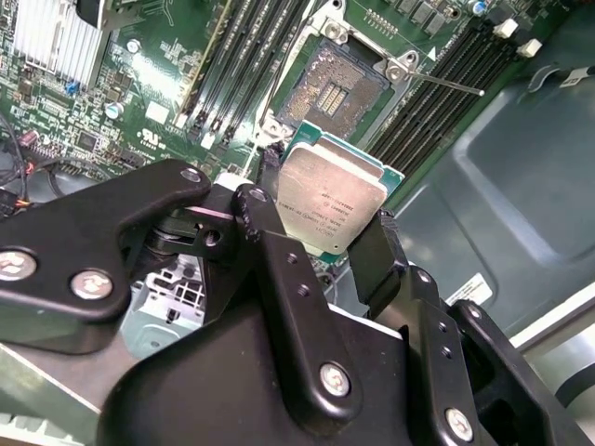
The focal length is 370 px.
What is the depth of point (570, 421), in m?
0.09
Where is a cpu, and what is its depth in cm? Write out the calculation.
Location: (334, 187)
Edges: (280, 169), (370, 220)
Size in pixels = √((370 - 280)² + (220 - 169)²) = 103 px
True size ≈ 4.3 cm
Distance from the camera = focal length · true size / size in pixels = 370 · 4.3 / 103 = 15.4 cm
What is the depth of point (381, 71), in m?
0.23
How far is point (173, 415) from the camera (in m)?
0.05
